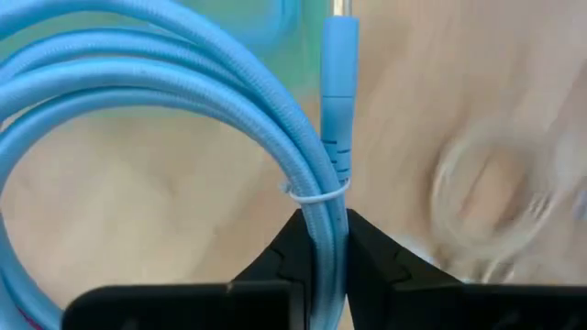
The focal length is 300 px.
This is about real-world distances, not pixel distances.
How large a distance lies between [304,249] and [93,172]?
216mm

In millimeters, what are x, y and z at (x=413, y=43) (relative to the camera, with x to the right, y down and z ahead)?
(113, -120, 284)

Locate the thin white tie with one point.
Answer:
(314, 198)

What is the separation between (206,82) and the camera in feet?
0.242

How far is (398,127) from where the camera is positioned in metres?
0.279

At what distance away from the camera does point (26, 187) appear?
21.3 centimetres

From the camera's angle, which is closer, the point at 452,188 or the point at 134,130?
the point at 134,130

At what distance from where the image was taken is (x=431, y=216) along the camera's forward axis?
28.5 cm

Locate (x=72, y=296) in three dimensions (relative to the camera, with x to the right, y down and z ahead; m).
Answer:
(-0.166, 0.096, 0.219)

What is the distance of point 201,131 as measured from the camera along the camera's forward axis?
240mm

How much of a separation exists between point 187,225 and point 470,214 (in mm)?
268

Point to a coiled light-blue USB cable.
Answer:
(183,82)

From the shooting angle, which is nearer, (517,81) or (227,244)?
(227,244)

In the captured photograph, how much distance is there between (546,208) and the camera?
31.6 centimetres

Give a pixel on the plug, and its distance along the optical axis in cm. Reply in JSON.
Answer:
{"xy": [339, 55], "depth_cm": 8.7}

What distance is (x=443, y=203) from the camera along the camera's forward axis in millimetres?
288

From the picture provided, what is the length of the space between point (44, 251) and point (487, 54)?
43.0 centimetres

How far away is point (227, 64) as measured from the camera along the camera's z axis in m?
0.074

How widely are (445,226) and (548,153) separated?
0.495 ft
